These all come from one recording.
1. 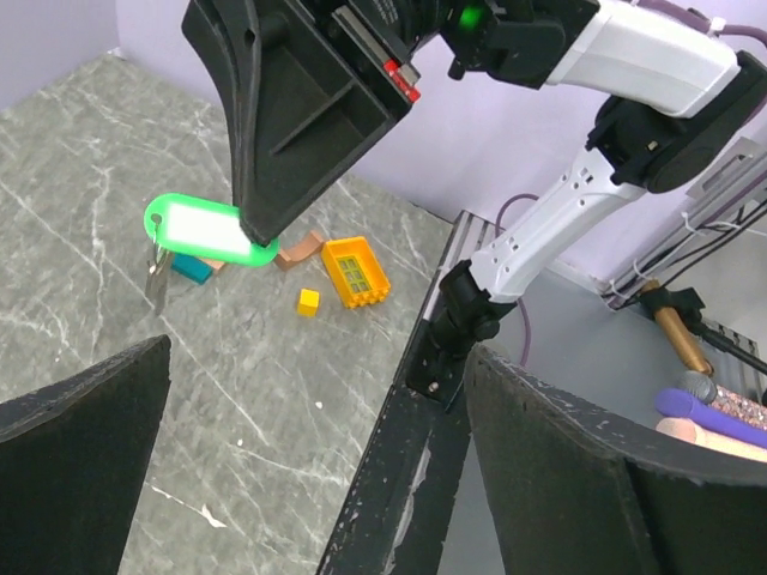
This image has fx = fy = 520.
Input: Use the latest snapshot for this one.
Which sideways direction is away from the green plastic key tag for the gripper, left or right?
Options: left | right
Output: right
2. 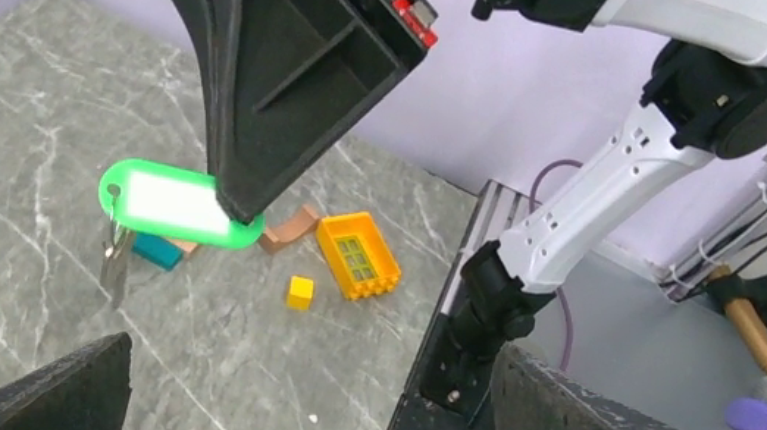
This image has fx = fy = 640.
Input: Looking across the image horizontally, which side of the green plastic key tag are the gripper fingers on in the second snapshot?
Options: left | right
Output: right
